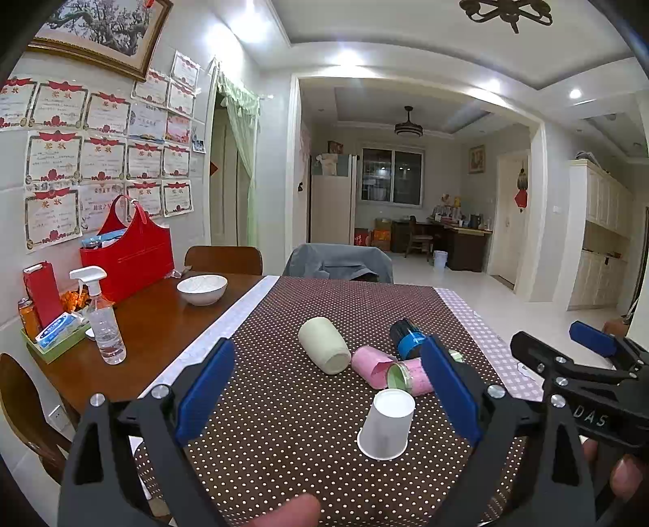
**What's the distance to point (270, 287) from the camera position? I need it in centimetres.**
~86.7 centimetres

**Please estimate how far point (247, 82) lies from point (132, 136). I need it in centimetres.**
~158.6 centimetres

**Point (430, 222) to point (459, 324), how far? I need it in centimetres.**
~456.7 centimetres

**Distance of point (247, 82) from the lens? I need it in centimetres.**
~180.1 centimetres

